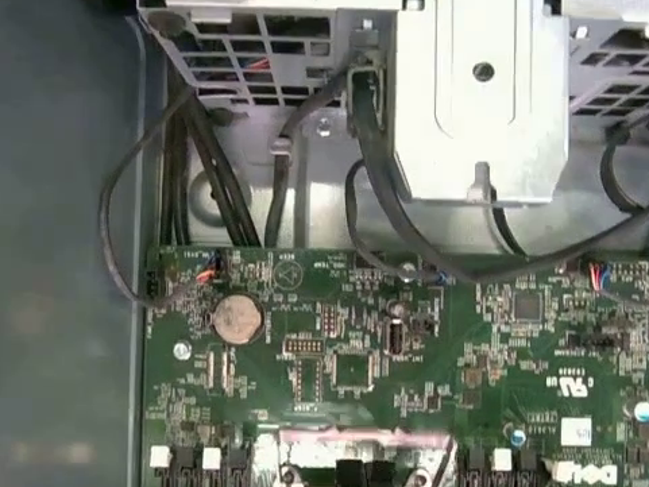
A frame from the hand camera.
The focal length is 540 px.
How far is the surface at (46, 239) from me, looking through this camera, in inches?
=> about 5.8 inches
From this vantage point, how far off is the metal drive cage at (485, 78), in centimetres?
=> about 15.0 centimetres
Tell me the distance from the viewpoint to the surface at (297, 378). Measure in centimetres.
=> about 22.4 centimetres
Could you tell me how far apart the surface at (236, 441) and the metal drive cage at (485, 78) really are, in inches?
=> about 6.6 inches
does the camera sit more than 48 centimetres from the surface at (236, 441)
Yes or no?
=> no
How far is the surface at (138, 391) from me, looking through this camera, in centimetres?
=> about 22.1 centimetres
